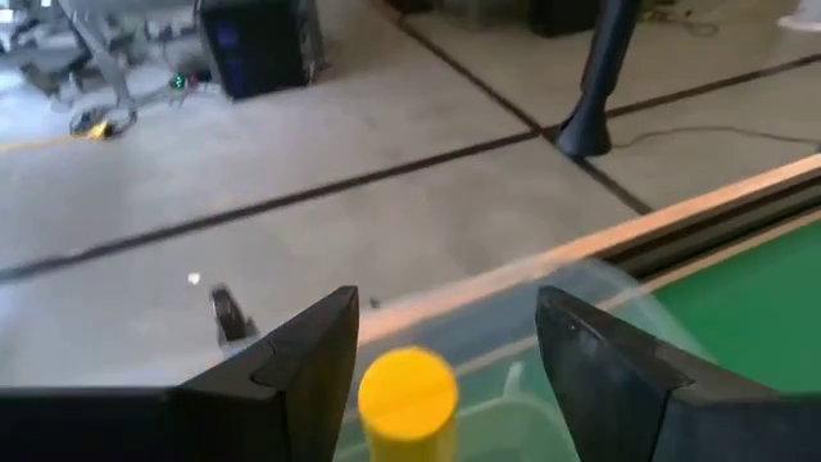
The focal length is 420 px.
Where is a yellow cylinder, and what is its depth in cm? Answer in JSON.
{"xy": [409, 393], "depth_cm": 12.8}
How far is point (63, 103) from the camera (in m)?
2.465
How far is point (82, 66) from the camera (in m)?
2.534
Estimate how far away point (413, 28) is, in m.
3.235
